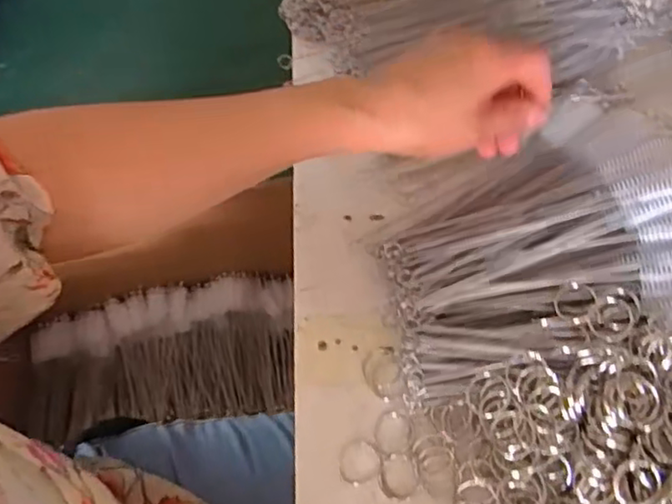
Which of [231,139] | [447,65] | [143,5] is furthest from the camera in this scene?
[143,5]

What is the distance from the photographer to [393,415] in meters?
0.375

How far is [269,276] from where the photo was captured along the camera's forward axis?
0.985 m

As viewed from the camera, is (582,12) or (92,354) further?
(92,354)

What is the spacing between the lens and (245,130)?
0.352m

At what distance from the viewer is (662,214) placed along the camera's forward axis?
352 mm

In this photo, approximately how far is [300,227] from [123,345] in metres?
0.651

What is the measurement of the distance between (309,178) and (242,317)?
0.538 metres

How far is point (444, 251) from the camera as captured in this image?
38.3cm

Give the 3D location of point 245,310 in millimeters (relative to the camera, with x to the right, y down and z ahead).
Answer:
(-132, 87, 949)

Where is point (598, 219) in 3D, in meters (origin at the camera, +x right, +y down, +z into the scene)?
(0.160, -0.020, 0.365)

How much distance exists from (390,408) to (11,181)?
239 millimetres

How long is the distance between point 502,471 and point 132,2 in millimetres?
1692

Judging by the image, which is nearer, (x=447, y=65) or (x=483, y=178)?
(x=447, y=65)

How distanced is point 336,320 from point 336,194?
93 millimetres

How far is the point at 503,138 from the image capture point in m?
0.373

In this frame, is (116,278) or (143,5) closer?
(116,278)

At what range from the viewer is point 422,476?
0.360 metres

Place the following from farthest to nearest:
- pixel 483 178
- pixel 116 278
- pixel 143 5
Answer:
pixel 143 5 > pixel 116 278 > pixel 483 178

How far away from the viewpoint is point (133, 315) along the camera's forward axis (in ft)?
3.201

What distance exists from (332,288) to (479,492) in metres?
0.156

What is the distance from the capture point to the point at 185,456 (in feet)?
1.538

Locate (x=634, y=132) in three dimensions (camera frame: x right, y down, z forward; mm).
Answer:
(197, -80, 392)
